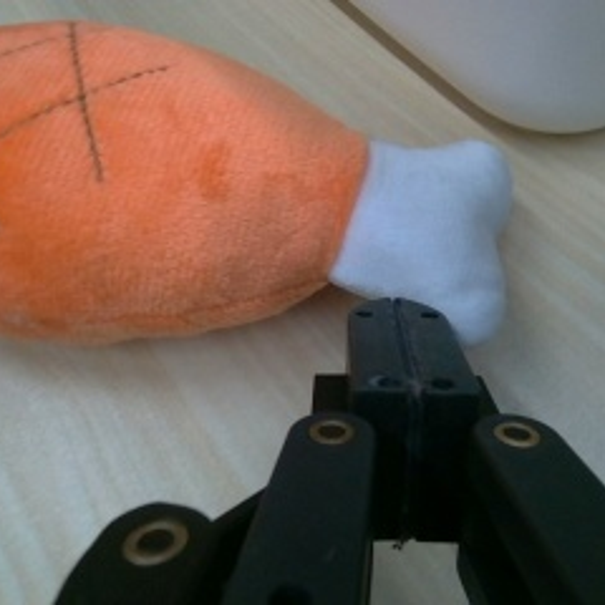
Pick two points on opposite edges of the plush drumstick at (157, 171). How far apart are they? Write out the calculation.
Real span ~ 6.0 cm
Endpoints: (157, 36), (157, 334)
Span in the image = 334 - 36 = 298 px
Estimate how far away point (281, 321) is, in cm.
13.2
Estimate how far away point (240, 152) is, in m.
0.103
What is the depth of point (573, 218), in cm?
14.0
